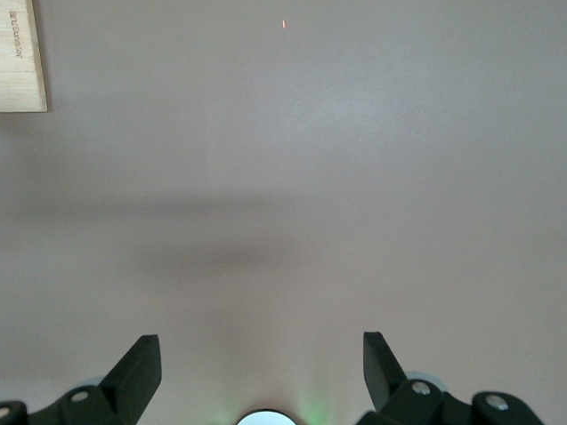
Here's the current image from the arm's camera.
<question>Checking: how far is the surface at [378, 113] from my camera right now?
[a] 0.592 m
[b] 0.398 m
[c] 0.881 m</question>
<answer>a</answer>
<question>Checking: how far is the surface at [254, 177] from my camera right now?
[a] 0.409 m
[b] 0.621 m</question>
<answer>b</answer>
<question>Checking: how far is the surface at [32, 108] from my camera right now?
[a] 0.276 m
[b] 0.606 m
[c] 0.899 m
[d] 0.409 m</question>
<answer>b</answer>
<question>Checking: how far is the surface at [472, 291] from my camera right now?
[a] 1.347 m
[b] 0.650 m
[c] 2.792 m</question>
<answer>b</answer>
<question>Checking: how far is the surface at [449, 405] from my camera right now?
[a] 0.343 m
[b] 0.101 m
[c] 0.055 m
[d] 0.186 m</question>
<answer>b</answer>
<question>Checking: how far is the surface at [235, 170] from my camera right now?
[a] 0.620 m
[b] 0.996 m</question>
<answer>a</answer>
